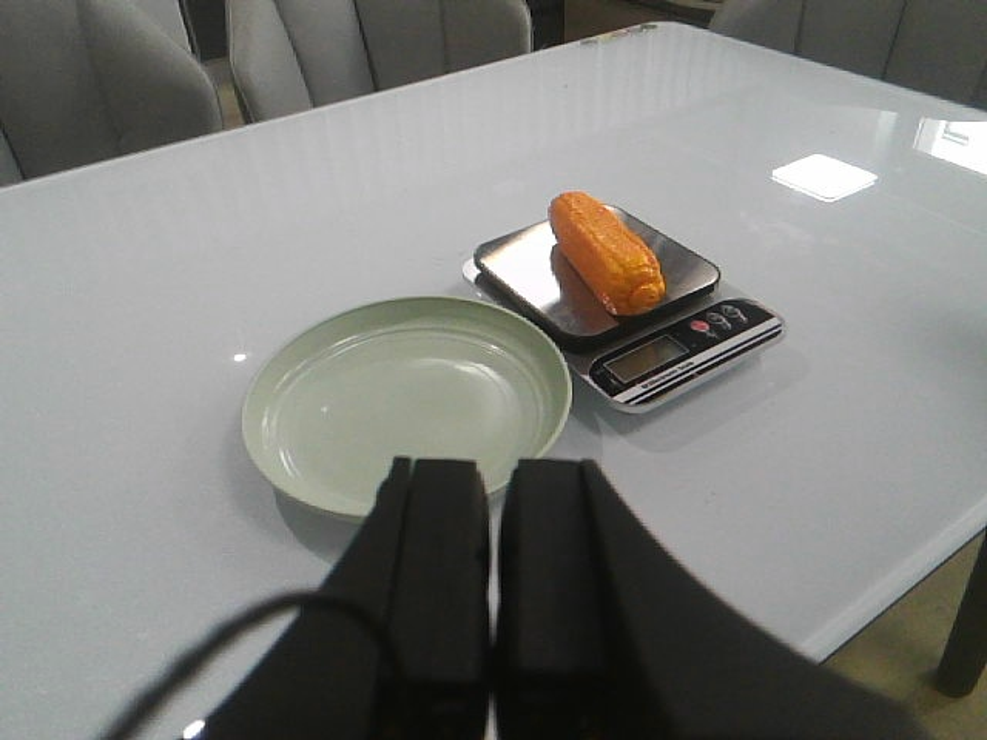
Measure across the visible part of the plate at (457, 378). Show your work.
Physical span ≈ 19.4 cm
Edges: (242, 433), (568, 372)
Span in pixels = √((568 - 242)² + (433 - 372)²) = 332 px
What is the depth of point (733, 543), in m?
0.40
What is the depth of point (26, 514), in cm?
43.3
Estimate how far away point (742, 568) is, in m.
0.39
